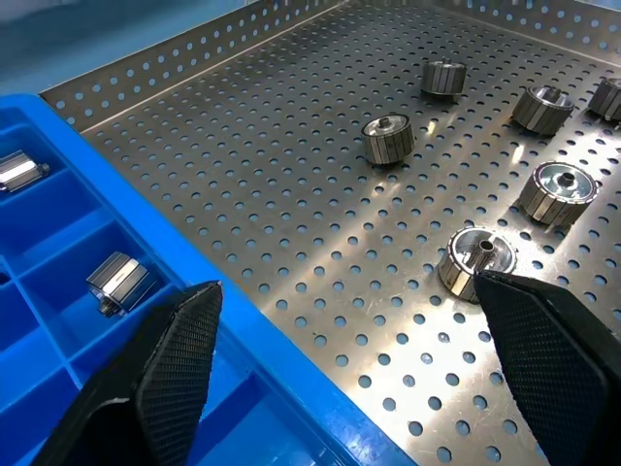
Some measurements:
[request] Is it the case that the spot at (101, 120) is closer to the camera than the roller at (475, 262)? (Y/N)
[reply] N.
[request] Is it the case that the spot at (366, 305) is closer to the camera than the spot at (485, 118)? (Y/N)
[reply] Y.
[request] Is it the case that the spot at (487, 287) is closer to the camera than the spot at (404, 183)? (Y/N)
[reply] Y.
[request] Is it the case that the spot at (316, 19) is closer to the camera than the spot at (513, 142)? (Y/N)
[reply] N.
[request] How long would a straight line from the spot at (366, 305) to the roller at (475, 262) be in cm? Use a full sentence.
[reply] In the real scene, the spot at (366, 305) and the roller at (475, 262) are separated by 6.6 cm, point to point.
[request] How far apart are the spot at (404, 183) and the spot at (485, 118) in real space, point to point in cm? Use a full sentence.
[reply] The distance of the spot at (404, 183) from the spot at (485, 118) is about 11.1 cm.
